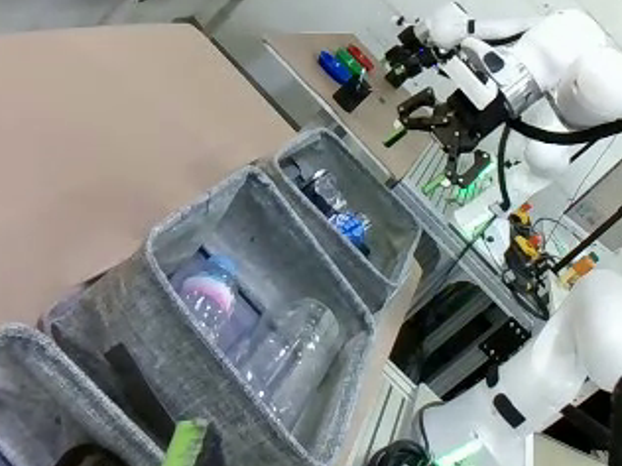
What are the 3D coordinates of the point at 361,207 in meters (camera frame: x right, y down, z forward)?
(0.077, -0.040, 1.102)

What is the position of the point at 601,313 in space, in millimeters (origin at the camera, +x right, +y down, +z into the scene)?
(387, 109, 896)

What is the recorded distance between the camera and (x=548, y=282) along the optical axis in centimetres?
228.8

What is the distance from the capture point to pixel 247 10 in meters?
3.514

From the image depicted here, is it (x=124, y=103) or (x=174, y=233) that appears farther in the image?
(x=124, y=103)

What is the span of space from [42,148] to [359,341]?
1.224 ft

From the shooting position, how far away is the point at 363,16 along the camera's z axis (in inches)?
137.02

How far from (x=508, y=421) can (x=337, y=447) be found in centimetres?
54.3

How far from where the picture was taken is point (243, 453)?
49.6cm

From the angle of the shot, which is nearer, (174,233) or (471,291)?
(174,233)

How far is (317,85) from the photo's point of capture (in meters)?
2.118

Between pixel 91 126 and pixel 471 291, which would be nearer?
pixel 91 126

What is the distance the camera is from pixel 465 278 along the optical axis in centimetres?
226.9

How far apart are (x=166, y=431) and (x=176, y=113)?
532mm

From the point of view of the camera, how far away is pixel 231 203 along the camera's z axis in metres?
0.738

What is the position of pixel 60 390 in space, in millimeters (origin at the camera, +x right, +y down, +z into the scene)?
(-159, 98, 425)

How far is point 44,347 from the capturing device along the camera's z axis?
41.8cm

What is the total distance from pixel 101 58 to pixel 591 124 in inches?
25.74

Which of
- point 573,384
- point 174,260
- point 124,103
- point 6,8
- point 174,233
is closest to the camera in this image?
point 174,233

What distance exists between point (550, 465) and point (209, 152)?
32.39 inches

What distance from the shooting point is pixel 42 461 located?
1.404 feet

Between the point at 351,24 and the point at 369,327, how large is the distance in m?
3.010

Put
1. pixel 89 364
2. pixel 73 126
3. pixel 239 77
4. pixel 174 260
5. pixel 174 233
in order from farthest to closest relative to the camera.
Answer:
pixel 239 77 > pixel 73 126 > pixel 174 260 > pixel 174 233 > pixel 89 364
